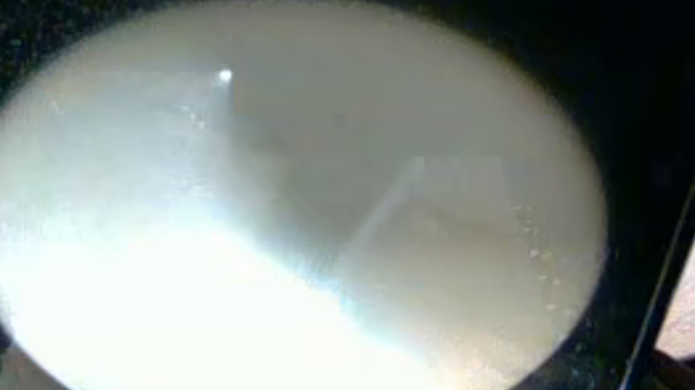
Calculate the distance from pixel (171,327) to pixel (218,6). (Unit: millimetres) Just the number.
36
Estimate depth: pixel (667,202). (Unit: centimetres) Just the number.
9
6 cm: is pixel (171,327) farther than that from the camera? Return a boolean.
True
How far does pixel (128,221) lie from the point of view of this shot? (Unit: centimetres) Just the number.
8
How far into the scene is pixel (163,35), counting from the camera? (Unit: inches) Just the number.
3
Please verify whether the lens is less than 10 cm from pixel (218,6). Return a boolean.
True
